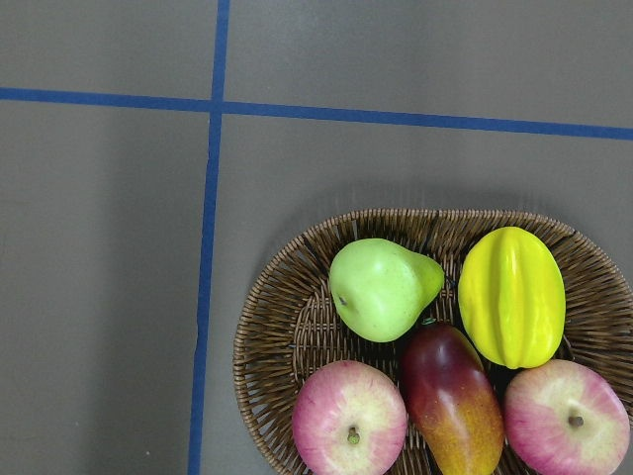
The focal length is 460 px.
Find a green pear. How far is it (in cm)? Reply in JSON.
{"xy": [383, 282], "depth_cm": 31.5}
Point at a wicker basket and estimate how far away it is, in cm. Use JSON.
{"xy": [291, 332], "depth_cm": 37.6}
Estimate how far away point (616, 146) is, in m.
0.392
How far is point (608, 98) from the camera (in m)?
0.392
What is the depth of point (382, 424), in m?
0.308
